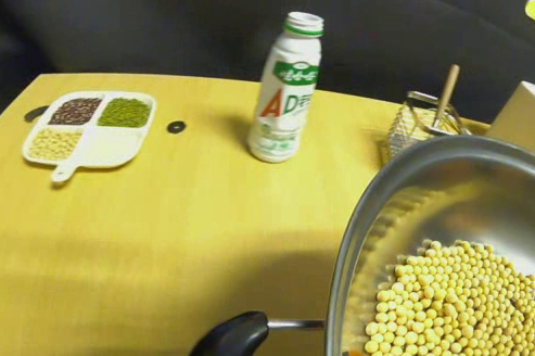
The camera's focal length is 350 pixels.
1. Does the bottle measure less than 3 cm from side to side?
No.
2. Estimate the camera's range to the bottle. I need it in cm.
32.0
